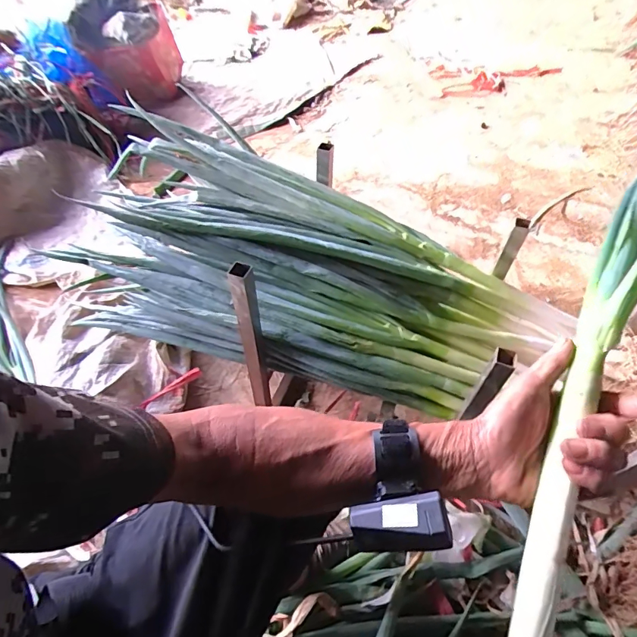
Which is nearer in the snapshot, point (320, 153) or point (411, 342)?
point (411, 342)

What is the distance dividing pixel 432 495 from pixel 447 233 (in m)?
1.134

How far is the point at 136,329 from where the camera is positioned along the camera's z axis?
834mm

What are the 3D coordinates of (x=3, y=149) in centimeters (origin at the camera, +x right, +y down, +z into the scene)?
(-100.0, -53.5, 133.5)

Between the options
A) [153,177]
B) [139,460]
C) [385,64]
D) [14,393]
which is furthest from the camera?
[385,64]

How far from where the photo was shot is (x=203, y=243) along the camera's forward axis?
0.734 metres

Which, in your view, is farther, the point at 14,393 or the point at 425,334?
the point at 425,334

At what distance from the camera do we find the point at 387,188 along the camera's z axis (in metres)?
1.448

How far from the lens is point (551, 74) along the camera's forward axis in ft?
6.685

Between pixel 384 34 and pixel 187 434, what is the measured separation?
8.824 ft

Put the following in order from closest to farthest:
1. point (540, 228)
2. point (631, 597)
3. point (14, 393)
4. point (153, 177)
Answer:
point (14, 393) < point (631, 597) < point (540, 228) < point (153, 177)

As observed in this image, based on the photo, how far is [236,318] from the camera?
69.2 cm

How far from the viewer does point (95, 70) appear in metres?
1.510

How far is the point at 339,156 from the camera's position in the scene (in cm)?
154.6

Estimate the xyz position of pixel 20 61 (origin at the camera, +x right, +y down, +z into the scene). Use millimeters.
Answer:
(-987, -851, 1394)

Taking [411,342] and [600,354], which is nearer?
[600,354]

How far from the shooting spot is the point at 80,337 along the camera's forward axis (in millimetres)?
955

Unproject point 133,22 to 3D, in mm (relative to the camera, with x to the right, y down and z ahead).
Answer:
(-712, -1137, 1616)

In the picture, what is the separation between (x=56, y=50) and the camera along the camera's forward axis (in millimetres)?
1452

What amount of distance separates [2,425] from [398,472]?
10.22 inches

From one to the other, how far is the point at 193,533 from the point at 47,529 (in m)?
0.168

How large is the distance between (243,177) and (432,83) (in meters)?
1.624

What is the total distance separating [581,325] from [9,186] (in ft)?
4.907
